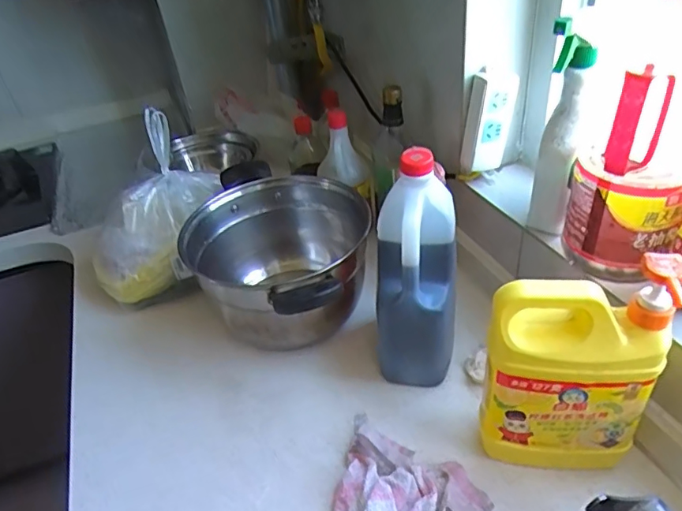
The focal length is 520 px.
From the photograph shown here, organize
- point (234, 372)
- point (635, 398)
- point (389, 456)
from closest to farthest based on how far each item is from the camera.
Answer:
1. point (635, 398)
2. point (389, 456)
3. point (234, 372)

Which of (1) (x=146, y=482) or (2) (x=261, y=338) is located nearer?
(1) (x=146, y=482)

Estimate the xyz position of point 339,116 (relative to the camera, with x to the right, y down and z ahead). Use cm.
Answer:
(-0.3, -22.6, 83.7)

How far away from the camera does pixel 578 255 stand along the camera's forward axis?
576 millimetres

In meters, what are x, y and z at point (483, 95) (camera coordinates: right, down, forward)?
(0.184, -0.206, 0.666)

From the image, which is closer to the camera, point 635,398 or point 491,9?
point 635,398

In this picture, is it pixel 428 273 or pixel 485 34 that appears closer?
pixel 428 273

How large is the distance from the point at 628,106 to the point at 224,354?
603 millimetres

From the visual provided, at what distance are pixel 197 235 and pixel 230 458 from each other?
1.123 ft

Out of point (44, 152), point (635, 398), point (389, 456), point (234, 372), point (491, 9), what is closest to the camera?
point (635, 398)

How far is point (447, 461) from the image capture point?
0.559 m

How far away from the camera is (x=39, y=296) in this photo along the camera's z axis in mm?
1297

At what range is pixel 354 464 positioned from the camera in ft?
1.827

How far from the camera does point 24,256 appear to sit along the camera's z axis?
1.274 meters

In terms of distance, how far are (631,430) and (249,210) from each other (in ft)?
2.009

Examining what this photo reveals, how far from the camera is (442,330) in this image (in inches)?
23.24

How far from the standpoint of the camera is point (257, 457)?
59.6cm

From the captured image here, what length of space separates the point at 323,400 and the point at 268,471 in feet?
0.348

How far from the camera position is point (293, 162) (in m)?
1.037

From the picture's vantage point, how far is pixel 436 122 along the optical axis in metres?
0.746

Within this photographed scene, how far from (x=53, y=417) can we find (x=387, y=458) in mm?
1325

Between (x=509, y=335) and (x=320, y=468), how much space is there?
0.273 m

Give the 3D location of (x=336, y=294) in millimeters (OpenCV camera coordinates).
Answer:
(-5, 43, 572)
